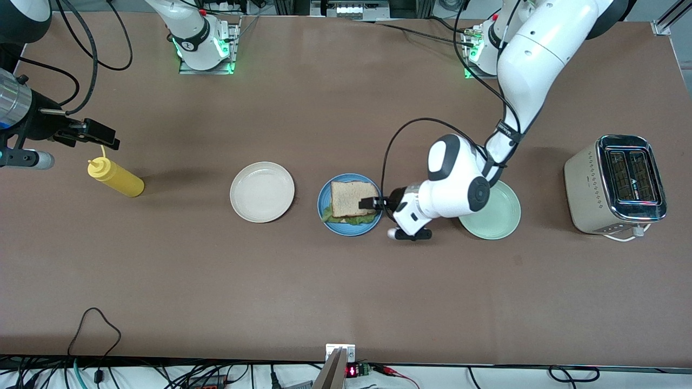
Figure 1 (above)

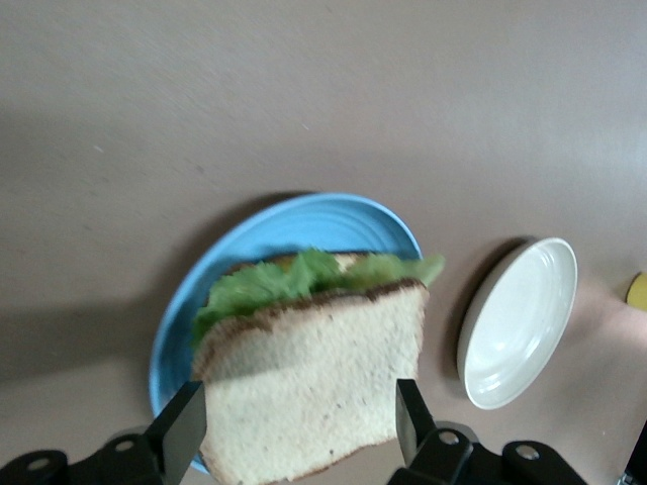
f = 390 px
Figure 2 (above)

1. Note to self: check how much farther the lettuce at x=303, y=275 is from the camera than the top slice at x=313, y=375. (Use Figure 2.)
0.032 m.
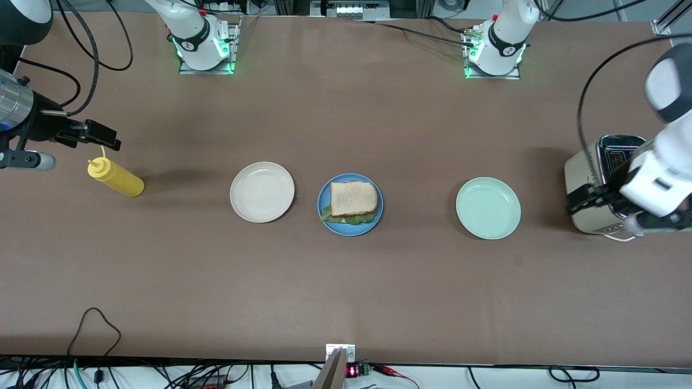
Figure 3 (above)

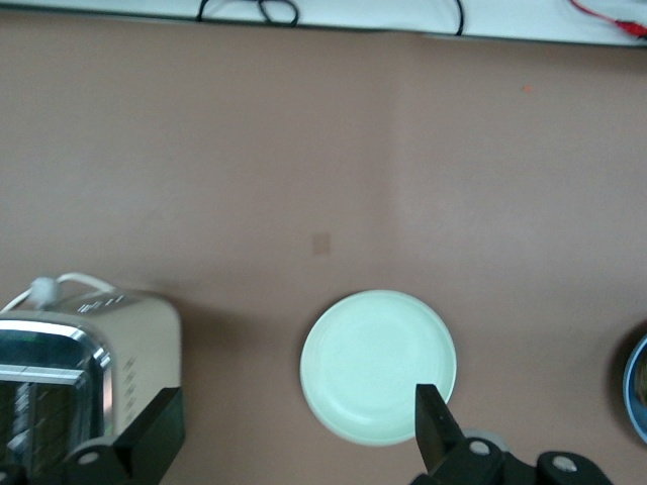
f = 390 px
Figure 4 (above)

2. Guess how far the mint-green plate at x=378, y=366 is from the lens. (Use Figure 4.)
0.518 m.
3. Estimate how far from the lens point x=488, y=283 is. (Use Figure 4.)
0.525 m.
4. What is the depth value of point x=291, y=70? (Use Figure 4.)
0.520 m.
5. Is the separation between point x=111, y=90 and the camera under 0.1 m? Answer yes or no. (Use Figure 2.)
No.
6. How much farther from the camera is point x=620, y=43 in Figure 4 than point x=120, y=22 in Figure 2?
0.349 m.
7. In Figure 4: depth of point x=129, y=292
0.519 m.
